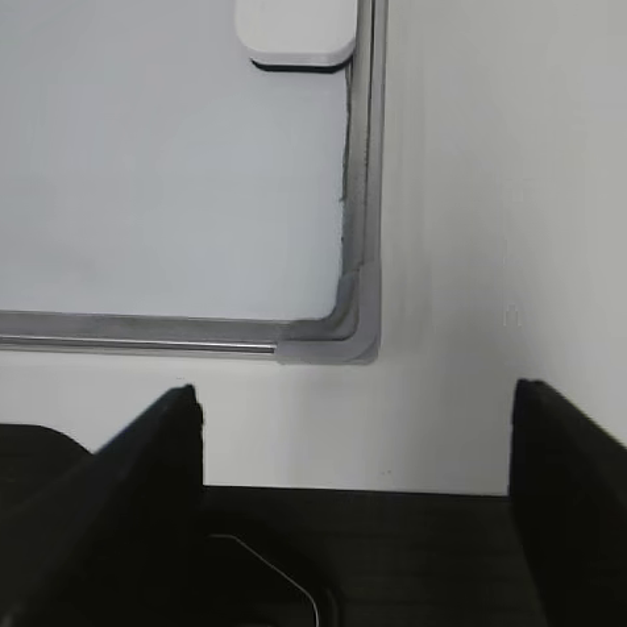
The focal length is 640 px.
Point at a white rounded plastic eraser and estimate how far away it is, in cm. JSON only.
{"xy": [285, 33], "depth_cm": 34.0}
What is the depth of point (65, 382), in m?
0.31
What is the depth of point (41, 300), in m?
0.32
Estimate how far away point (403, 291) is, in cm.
31.7
